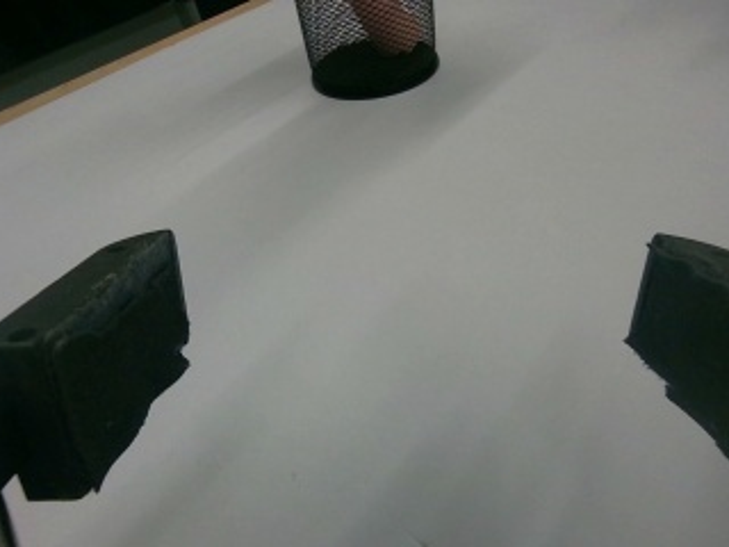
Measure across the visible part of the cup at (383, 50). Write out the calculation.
Physical size ≈ 7.9 cm
Opposite edges: (306, 50), (436, 50)
Size in pixels = 436 − 306 = 130 px
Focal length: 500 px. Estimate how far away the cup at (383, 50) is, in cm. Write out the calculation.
Depth = focal length × physical size ÷ size in pixels = 500 × 7.9 ÷ 130 = 30.4 cm
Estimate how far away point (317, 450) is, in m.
0.140
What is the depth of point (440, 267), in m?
0.186
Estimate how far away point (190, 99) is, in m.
0.342
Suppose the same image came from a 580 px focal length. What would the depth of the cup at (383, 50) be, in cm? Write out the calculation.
Depth = focal length × physical size ÷ size in pixels = 580 × 7.9 ÷ 130 = 35.2 cm
